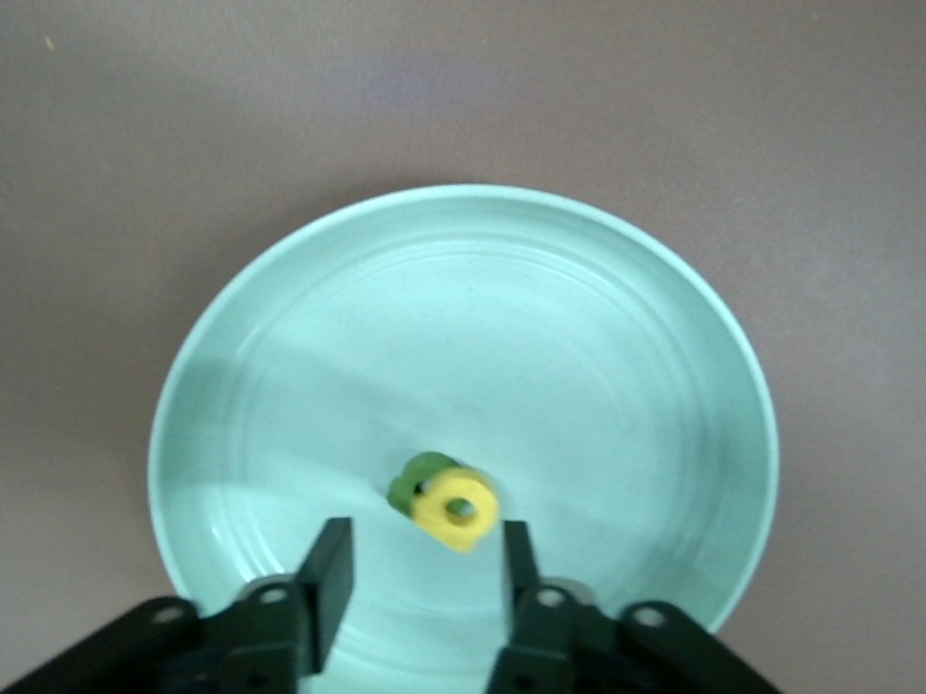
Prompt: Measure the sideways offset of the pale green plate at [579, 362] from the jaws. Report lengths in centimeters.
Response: Right by 4.9 centimeters

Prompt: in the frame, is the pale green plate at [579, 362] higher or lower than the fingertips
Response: Higher

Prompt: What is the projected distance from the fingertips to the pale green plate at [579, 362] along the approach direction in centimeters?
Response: About 3.0 centimeters

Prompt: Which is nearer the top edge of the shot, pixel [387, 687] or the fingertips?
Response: The fingertips

